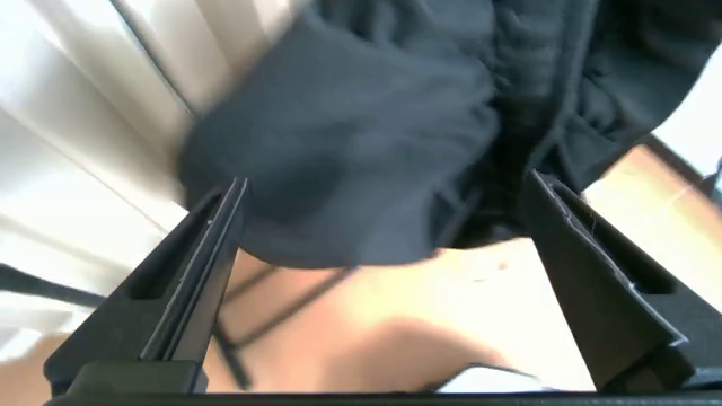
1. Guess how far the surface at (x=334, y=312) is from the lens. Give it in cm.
Around 126 cm.
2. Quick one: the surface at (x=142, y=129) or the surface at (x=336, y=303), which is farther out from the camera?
That's the surface at (x=336, y=303).
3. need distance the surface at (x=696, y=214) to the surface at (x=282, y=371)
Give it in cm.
Straight line: 158 cm.
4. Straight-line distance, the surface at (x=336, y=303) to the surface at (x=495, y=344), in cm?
Approximately 54 cm.
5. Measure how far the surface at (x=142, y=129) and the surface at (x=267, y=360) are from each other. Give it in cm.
They're about 84 cm apart.
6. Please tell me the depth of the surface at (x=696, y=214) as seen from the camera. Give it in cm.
The depth is 133 cm.
